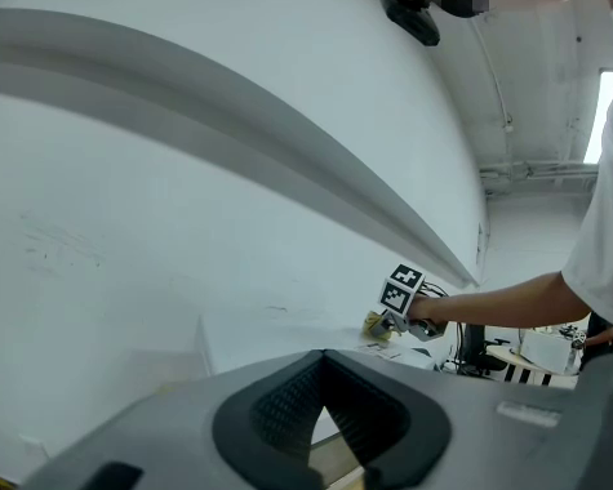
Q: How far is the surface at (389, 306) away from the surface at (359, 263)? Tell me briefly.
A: About 46 cm, straight-line.
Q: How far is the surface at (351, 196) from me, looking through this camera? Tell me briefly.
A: Somewhere near 77 cm.
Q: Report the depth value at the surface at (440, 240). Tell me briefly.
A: Roughly 105 cm.
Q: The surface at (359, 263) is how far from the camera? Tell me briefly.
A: Depth: 81 cm.
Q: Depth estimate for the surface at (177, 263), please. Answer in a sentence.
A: It's 43 cm away.
